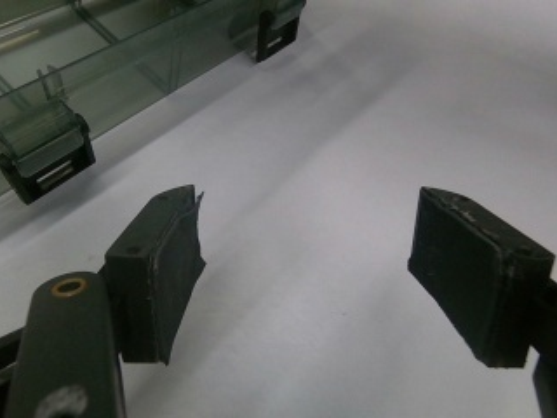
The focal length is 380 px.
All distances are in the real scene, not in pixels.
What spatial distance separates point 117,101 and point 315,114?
0.091m

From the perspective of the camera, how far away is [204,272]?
13.5 centimetres

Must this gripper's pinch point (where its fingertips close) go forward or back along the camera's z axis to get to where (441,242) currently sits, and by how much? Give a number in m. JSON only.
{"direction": "back", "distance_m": 0.026}

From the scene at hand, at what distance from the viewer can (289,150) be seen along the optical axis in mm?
170

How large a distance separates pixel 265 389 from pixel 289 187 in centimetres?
7.9

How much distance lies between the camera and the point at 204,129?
0.527 feet

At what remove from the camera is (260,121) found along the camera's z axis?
172 millimetres

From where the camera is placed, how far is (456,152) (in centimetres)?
20.2

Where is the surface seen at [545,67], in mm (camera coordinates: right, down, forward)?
(187, -100, 268)

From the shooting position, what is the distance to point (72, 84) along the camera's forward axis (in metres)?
0.110

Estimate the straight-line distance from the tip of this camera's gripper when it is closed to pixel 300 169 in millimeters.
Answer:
58

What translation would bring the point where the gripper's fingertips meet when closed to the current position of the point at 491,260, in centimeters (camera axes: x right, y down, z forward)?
(3.3, 0.7, -4.1)

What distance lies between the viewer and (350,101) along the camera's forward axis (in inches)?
7.68

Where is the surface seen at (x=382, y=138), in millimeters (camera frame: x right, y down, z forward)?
(52, -35, 190)

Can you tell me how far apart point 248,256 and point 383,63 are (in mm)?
144

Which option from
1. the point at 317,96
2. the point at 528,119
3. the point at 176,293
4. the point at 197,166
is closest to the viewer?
the point at 176,293

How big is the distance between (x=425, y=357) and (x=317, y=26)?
0.177 m

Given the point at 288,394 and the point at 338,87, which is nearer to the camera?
the point at 288,394

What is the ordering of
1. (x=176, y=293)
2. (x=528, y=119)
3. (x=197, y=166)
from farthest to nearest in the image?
1. (x=528, y=119)
2. (x=197, y=166)
3. (x=176, y=293)

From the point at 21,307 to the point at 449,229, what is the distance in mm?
122

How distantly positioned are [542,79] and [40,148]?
300mm

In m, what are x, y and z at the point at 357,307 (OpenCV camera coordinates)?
(0.030, 0.038, 0.146)

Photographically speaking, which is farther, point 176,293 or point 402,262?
point 402,262

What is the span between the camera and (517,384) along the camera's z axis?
153mm

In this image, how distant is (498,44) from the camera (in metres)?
0.263

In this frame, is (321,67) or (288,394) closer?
(288,394)

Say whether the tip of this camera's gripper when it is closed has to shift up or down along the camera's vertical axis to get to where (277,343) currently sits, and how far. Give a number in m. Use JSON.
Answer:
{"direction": "down", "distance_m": 0.045}
